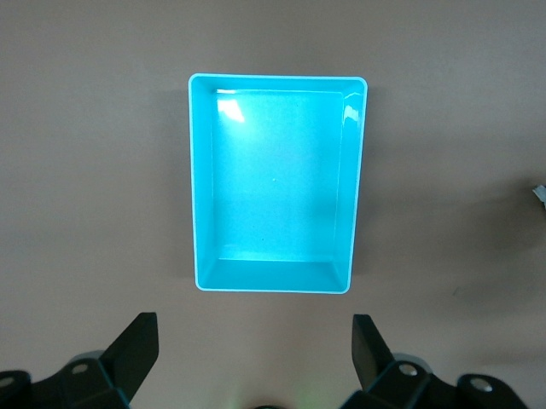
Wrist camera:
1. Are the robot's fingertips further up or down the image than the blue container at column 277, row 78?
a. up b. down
b
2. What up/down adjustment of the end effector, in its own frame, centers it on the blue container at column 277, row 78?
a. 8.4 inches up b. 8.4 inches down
a
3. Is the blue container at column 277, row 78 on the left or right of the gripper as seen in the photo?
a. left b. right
b
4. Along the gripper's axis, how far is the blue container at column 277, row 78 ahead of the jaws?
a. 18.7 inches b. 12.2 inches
b
